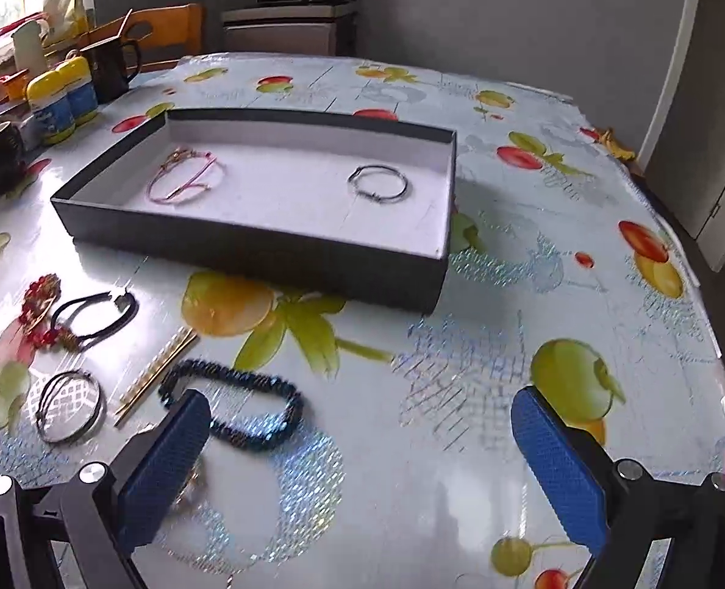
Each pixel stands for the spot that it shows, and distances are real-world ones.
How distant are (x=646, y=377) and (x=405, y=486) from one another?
162 millimetres

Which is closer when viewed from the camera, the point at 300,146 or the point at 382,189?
the point at 382,189

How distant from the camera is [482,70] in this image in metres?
1.200

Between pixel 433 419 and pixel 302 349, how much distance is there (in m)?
0.073

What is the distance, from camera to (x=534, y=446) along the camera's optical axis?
3.63 inches

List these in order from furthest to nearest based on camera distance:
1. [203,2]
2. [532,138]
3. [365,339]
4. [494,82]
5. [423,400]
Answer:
[203,2] > [494,82] > [532,138] > [365,339] > [423,400]

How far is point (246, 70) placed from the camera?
541mm

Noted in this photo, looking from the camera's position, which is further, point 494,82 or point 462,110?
point 494,82

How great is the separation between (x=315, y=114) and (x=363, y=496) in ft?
0.953

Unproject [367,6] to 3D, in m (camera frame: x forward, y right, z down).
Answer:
(1.102, 0.025, -1.076)

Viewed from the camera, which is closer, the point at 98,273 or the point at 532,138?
the point at 98,273

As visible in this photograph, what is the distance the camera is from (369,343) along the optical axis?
19.1 cm

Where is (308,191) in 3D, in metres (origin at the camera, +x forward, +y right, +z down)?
(0.277, -0.041, -0.079)

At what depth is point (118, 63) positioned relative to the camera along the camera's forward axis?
1.506 feet

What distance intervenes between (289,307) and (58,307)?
0.539 feet

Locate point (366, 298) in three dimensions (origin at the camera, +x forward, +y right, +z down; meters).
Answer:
(0.206, 0.002, 0.002)

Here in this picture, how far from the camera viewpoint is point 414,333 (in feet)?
0.644

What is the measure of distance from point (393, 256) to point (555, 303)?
0.379 feet

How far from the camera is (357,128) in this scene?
30.0cm

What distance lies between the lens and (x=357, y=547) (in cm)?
12.3

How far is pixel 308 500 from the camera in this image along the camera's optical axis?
13.6 cm

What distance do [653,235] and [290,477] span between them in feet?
1.197

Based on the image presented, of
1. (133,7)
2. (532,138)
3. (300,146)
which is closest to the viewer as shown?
(300,146)
